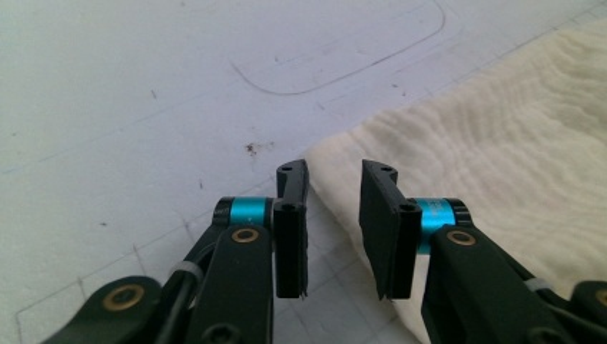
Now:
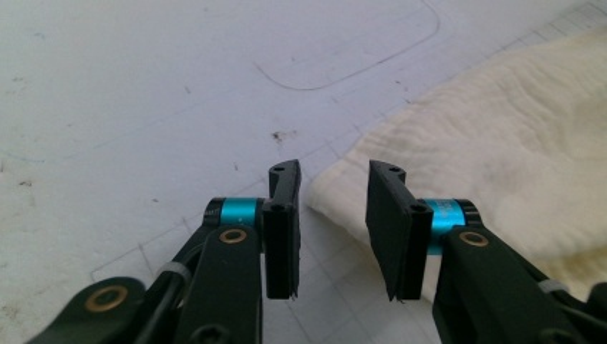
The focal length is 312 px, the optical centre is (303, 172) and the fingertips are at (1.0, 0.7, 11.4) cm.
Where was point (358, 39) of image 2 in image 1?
[352, 37]
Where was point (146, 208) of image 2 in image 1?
[92, 233]
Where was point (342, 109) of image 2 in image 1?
[329, 117]
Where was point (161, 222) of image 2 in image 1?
[107, 251]
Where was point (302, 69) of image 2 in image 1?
[286, 71]
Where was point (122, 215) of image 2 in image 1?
[63, 242]
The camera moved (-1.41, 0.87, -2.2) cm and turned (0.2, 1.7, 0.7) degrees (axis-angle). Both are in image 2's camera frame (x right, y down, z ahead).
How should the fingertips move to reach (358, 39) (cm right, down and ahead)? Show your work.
Match in image 1: (352, 37)
Lens distortion: small
Without the rotation = (352, 37) rotated by (-0.2, -1.7, -0.7) degrees = (341, 38)
Shift in x = 341 - 358 = -17 px
Pixels from centre = 341 - 303 = 38 px
Depth = (focal length * move right - pixels from centre * move ahead) / shift = (312 * (-1.41) - 38 * (-2.2)) / (-17) = (-439.92 - (-83.6)) / (-17) = -356.32 / (-17) = 21.0 cm
Right of the camera = (x - centre x) * depth / focal length = (358 - 303) * 21.0 / 312 = 3.7 cm
Down from the camera = (y - centre y) * depth / focal length = (39 - 172) * 21.0 / 312 = -9.0 cm
Offset = (right, down, depth) - fingertips = (3.7, -9.0, 21.0) - (1.0, 0.7, 11.4) = (2.7, -9.7, 9.6) cm
Between the fingers? no
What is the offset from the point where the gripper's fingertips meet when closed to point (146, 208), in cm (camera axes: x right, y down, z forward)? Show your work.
Match in image 1: (92, 233)
Lens distortion: small
Without the rotation = (92, 233) rotated by (-0.2, -1.7, -0.7) degrees = (79, 238)
Shift in x = 79 - 146 = -67 px
Pixels from centre = 79 - 303 = -224 px
Depth = (focal length * move right - pixels from centre * move ahead) / shift = (312 * (-1.41) - (-224) * (-2.2)) / (-67) = (-439.92 - 492.8) / (-67) = -932.72 / (-67) = 13.9 cm
Right of the camera = (x - centre x) * depth / focal length = (146 - 303) * 13.9 / 312 = -7.0 cm
Down from the camera = (y - centre y) * depth / focal length = (208 - 172) * 13.9 / 312 = 1.6 cm
Offset = (right, down, depth) - fingertips = (-7.0, 1.6, 13.9) - (1.0, 0.7, 11.4) = (-8.0, 0.9, 2.5) cm
Between the fingers? no
